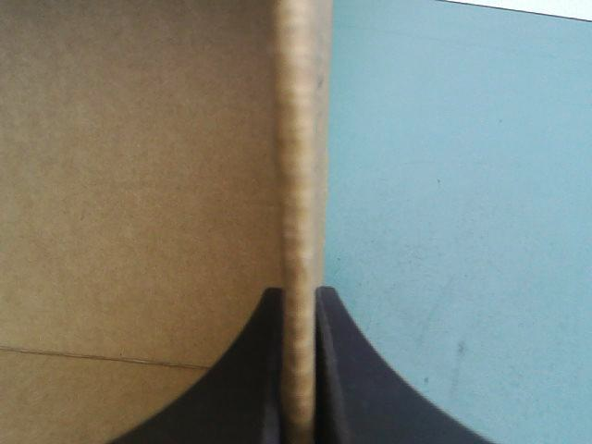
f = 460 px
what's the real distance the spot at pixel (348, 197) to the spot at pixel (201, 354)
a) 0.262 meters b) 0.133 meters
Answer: a
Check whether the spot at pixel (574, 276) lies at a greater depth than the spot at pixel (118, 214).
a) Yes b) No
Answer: a
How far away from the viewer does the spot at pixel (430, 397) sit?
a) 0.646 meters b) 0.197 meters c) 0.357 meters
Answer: c
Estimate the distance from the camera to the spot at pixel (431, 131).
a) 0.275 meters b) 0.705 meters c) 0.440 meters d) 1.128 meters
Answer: c
